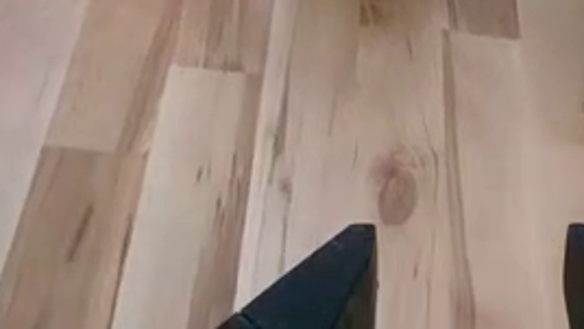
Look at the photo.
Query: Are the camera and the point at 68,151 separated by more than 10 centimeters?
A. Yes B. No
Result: A.
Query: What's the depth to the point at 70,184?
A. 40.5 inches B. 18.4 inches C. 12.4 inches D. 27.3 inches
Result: C.
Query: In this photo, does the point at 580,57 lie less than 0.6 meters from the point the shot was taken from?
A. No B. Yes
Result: B.
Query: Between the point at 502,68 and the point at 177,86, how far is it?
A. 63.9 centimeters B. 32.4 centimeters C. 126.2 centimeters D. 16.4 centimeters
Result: D.
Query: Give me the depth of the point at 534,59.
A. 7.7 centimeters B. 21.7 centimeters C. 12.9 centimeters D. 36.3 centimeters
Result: D.
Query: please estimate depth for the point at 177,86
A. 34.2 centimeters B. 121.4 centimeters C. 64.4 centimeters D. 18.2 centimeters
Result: A.
